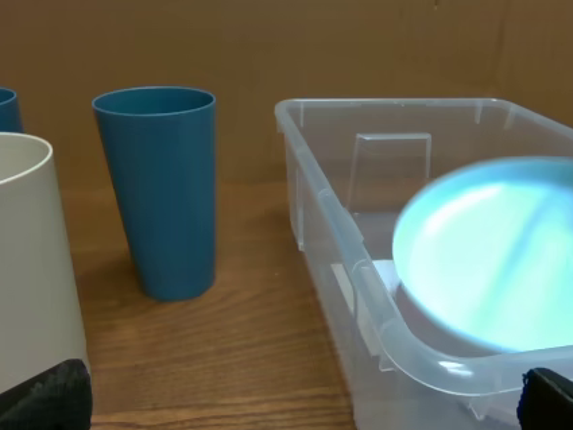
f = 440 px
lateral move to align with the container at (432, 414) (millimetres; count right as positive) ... +51
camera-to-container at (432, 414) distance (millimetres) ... 178
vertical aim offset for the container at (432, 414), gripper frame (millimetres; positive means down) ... +74
